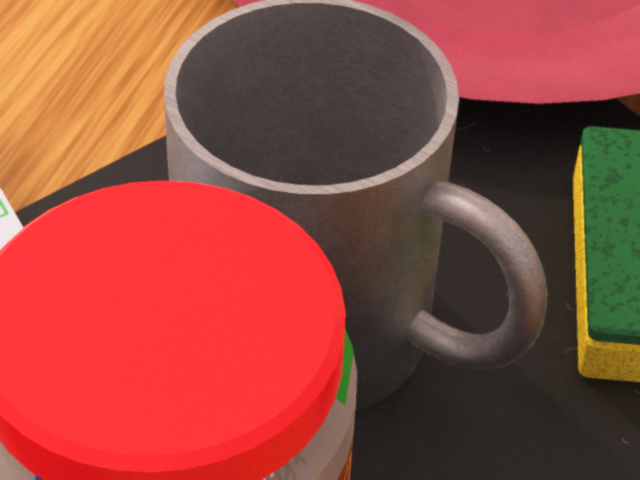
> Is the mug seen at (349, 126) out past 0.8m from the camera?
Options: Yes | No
No
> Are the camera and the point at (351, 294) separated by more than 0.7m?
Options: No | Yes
No
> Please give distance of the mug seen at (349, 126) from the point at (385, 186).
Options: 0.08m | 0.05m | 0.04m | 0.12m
0.08m
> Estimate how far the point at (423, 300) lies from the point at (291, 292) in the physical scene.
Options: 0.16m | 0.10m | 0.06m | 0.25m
0.16m
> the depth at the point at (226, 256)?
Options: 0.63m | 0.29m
0.29m
